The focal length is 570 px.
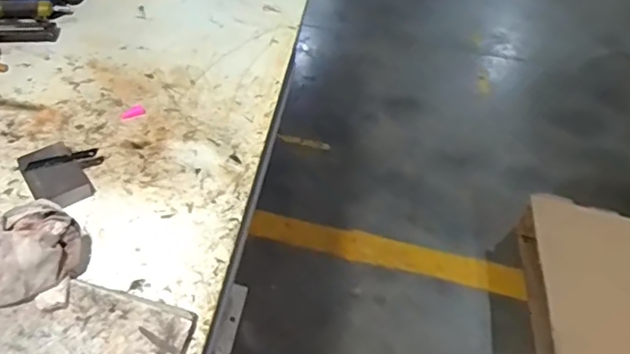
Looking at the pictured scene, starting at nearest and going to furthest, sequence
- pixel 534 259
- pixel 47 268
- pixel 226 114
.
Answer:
pixel 47 268
pixel 226 114
pixel 534 259

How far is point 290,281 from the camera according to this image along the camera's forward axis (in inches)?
71.19

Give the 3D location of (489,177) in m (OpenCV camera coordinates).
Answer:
(0.597, -0.011, 2.201)

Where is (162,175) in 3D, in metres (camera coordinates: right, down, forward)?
(-0.218, -0.001, 0.787)

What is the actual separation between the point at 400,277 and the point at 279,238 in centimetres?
39.2

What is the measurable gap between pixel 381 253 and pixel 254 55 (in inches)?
43.25

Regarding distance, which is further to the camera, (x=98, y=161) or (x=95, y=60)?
(x=95, y=60)

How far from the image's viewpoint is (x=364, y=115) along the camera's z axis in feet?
8.35

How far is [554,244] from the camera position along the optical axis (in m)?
1.95

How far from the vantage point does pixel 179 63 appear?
38.84 inches

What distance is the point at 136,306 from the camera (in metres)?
0.62

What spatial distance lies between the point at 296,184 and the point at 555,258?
82.3cm

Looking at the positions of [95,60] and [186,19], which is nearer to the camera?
[95,60]

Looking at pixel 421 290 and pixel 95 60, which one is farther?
pixel 421 290

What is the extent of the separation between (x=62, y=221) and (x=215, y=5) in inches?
26.31

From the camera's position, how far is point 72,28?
42.18 inches

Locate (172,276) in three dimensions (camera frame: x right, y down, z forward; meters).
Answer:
(-0.171, 0.118, 0.671)

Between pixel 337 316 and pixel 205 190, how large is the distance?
1071 millimetres

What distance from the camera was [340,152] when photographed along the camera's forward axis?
254.9 centimetres

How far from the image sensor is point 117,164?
31.48 inches

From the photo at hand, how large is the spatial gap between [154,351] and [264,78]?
21.23 inches

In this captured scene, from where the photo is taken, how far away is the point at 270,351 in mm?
1664

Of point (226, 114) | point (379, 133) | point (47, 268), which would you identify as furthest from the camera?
point (379, 133)
